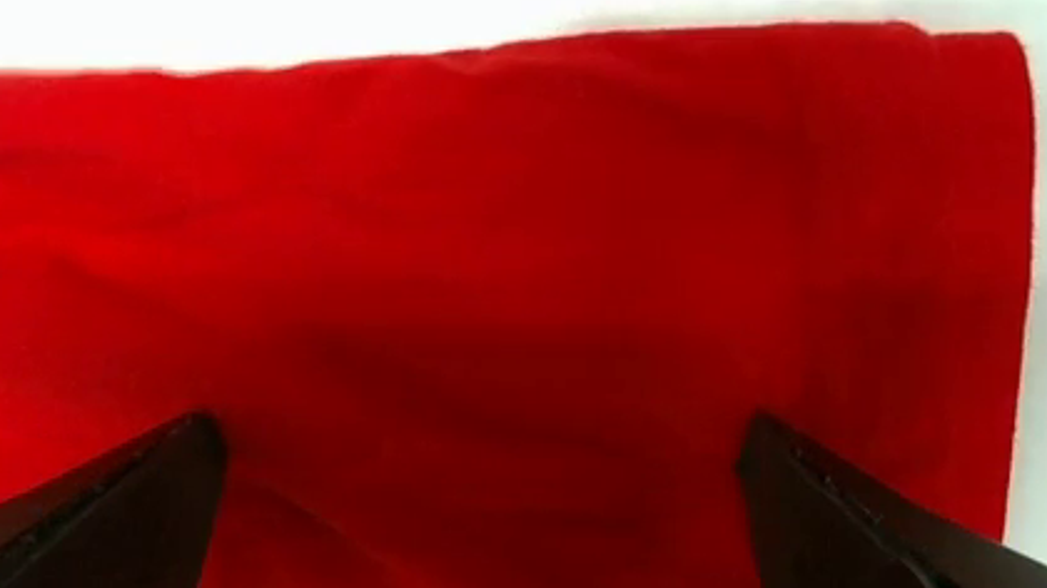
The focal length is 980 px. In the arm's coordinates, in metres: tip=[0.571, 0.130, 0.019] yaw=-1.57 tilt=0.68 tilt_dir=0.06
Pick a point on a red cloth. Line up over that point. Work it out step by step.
Red cloth: pixel (484, 300)
Spot straight below the gripper: (480, 442)
Gap right in the picture ≈ 0.001 m
Gap up in the picture ≈ 0.023 m
Picture right, in the arm's axes = (cos(yaw), sin(yaw)) = (cos(-1.57), sin(-1.57)) = (0.001, -1.000)
Picture up, in the arm's axes = (-sin(yaw), cos(yaw)) = (1.000, 0.001)
Move = gap right × picture right + gap up × picture up = 0.001 × (0.001, -1.000) + 0.023 × (1.000, 0.001) = (0.023, -0.001) m
New position = tip + move = (0.571, 0.130) + (0.023, -0.001) = (0.594, 0.129) m
Length of the move = √(0.023² + (-0.001)²) = 0.023 m
Already lined up (within 0.02 m)? 0.023 ≥ 0.02, so no
